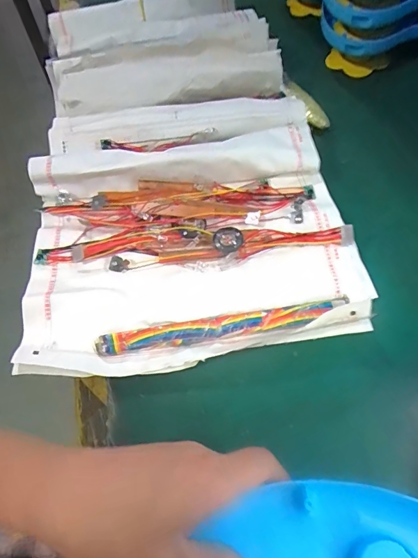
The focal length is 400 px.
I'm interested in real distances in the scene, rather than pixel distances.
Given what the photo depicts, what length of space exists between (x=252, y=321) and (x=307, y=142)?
0.20 m

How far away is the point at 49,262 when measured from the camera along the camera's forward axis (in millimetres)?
369

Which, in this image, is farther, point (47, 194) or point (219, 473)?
point (47, 194)

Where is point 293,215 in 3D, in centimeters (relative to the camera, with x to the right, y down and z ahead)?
(7.9, -5.9, 37.7)

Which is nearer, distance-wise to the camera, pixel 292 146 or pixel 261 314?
pixel 261 314

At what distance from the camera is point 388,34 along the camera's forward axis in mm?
469

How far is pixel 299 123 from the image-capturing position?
0.42m

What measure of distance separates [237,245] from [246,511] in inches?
8.14

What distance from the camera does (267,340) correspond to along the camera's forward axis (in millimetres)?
331

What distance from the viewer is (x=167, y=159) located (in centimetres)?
39.8

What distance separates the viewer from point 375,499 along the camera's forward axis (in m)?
0.23

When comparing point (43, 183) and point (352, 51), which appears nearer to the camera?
point (43, 183)

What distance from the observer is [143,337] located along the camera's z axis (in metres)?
0.33

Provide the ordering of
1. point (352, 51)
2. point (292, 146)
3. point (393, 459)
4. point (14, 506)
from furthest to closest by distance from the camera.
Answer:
1. point (352, 51)
2. point (292, 146)
3. point (393, 459)
4. point (14, 506)

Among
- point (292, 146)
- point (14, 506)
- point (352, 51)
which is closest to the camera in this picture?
point (14, 506)

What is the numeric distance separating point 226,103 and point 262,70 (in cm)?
5.8

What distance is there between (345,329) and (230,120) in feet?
0.83

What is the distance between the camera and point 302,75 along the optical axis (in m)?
0.53

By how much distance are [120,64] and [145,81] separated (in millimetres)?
56

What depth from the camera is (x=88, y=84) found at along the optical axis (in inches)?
18.33

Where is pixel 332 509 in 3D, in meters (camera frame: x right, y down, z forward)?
(0.071, 0.133, 0.232)

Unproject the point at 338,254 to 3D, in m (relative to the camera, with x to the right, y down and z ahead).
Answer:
(0.115, -0.021, 0.358)

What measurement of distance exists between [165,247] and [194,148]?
0.364 feet
